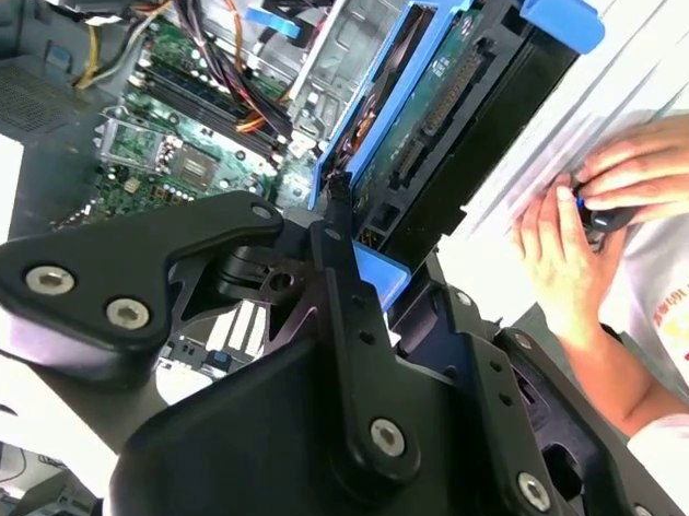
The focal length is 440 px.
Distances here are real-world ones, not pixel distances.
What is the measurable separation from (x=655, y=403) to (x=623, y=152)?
0.391 metres

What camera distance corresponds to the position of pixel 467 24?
0.106m

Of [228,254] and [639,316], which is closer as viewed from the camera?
[228,254]

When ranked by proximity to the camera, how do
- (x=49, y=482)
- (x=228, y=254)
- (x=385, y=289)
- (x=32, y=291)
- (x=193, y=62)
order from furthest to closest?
(x=49, y=482) → (x=193, y=62) → (x=385, y=289) → (x=228, y=254) → (x=32, y=291)

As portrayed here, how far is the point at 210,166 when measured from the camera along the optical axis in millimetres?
462

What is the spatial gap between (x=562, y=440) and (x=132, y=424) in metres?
0.085

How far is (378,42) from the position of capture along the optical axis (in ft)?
0.904

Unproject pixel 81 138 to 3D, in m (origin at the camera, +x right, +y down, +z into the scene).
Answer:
(-0.245, -0.112, 0.397)

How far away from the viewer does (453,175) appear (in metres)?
0.115

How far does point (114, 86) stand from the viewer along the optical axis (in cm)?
43.1

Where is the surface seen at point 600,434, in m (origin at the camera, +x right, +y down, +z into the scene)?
(0.053, 0.037, 0.090)

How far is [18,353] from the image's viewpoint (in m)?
0.061

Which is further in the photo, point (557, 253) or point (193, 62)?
point (557, 253)

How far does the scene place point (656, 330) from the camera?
0.620 m

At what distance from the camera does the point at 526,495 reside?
65 millimetres

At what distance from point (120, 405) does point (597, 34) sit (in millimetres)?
112

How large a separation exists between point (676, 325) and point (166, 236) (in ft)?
2.323

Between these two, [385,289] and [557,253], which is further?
[557,253]

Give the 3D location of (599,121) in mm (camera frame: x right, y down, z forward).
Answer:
(265, -141, 447)

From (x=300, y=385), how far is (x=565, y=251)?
463mm

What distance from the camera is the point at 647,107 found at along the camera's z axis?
438mm

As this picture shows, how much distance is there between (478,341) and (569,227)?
0.413m

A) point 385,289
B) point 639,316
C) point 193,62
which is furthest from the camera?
point 639,316
